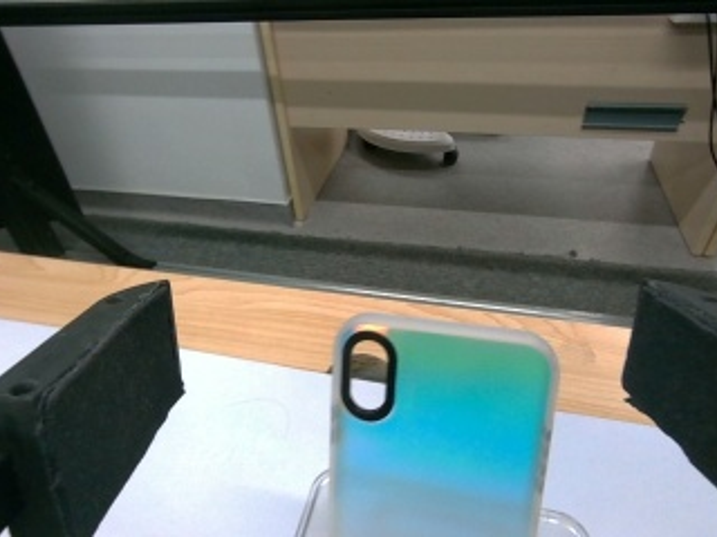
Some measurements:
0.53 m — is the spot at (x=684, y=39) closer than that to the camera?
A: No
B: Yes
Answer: A
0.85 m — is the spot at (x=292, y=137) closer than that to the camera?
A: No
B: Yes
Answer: A
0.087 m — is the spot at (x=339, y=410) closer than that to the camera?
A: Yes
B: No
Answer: B
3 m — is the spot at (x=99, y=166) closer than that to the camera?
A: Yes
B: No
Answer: A
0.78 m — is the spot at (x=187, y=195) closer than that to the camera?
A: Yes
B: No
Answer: B
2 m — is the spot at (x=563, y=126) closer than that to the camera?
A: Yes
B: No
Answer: A
